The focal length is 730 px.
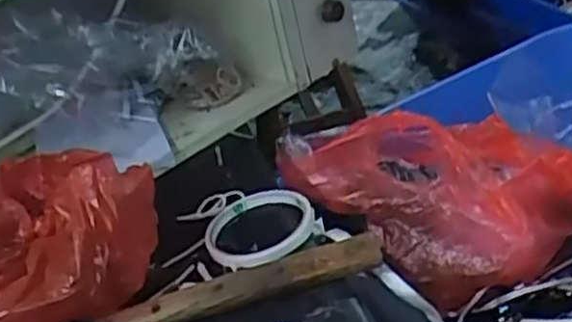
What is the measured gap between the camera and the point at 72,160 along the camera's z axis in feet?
1.936

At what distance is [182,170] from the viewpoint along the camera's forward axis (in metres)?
0.690

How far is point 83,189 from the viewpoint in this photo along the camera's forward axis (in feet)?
1.530

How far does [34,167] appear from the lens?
0.577m

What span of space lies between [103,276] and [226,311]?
3.35 inches

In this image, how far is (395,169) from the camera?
788 millimetres

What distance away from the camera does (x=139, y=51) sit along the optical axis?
74.3cm

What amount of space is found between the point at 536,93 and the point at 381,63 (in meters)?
1.371

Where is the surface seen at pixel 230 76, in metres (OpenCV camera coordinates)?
(-0.058, -0.088, 0.765)

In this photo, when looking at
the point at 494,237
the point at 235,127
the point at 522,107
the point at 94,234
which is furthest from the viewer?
the point at 522,107

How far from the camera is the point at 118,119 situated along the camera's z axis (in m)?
0.722

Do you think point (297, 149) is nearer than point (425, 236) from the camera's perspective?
No

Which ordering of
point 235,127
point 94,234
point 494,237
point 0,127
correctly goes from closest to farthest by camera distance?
point 94,234 < point 494,237 < point 235,127 < point 0,127

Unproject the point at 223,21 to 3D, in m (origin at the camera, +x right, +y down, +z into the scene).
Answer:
(-0.081, -0.181, 0.946)

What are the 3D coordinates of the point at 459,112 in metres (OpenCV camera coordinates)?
(0.225, -0.063, 0.947)

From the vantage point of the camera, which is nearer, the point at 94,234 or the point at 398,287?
the point at 94,234

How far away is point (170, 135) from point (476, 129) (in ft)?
1.046

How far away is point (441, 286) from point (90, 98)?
0.388m

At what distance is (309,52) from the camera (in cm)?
77.3

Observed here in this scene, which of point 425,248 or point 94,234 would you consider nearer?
point 94,234

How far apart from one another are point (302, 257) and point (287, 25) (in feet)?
0.985

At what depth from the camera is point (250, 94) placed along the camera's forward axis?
0.774 m

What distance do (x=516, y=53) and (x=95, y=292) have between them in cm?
71.5
